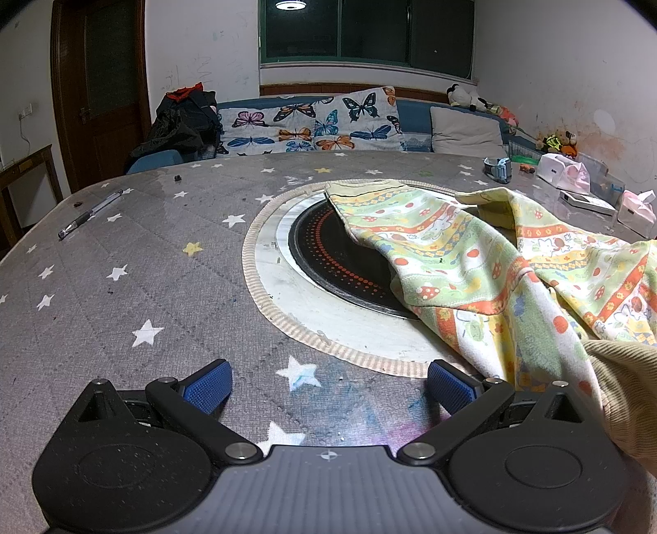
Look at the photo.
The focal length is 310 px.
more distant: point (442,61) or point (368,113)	Point (442,61)
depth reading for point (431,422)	0.5 ft
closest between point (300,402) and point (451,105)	Point (300,402)
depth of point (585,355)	0.3 ft
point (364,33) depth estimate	6.8 ft
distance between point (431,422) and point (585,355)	0.3 ft
